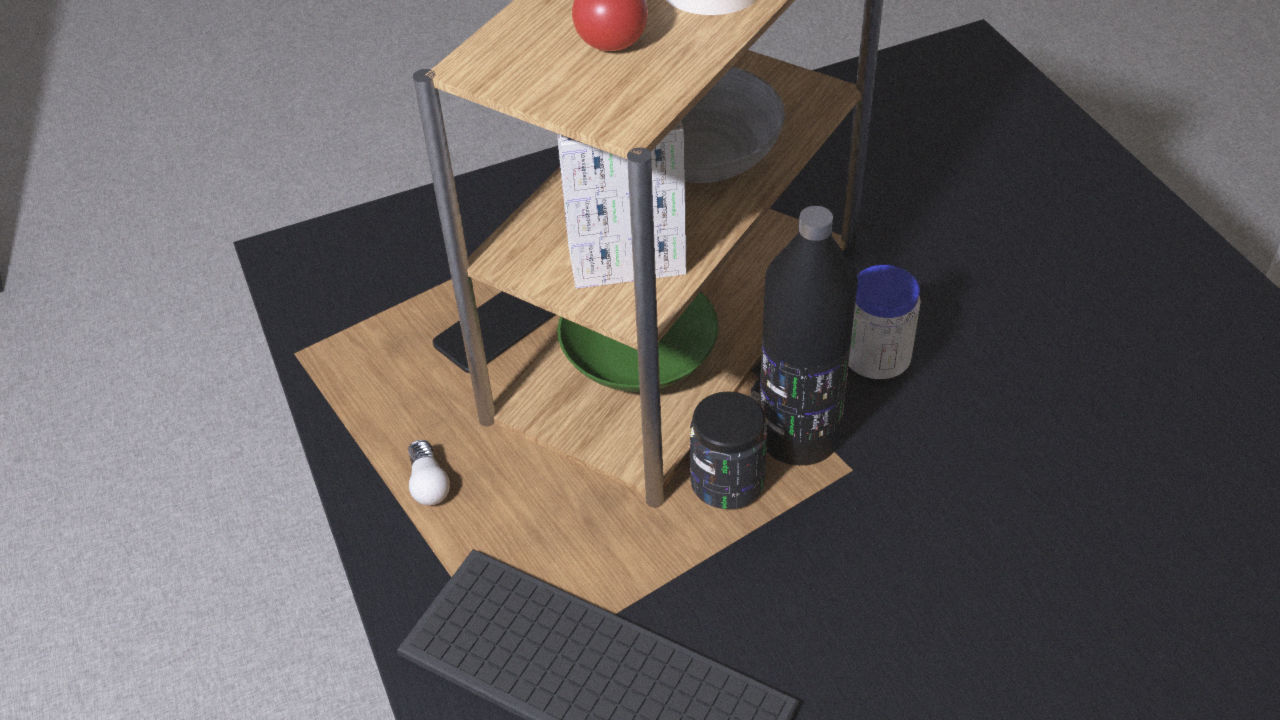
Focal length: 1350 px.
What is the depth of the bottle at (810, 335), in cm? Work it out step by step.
True size: about 8.4 cm
Edge pixels: (763, 332), (850, 338)
Size in the image = sqrt((850 - 763)^2 + (338 - 332)^2) = 87 px
Distance from the camera = focal length * true size / size in the image = 1350 * 8.4 / 87 = 130.3 cm
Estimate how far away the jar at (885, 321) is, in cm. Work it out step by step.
True size: about 12.5 cm
Edge pixels: (879, 378), (891, 266)
Size in the image = sqrt((891 - 879)^2 + (378 - 266)^2) = 113 px
Distance from the camera = focal length * true size / size in the image = 1350 * 12.5 / 113 = 149.3 cm
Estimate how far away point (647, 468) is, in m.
1.36
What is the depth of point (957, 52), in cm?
192.3
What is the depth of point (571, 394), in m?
1.50
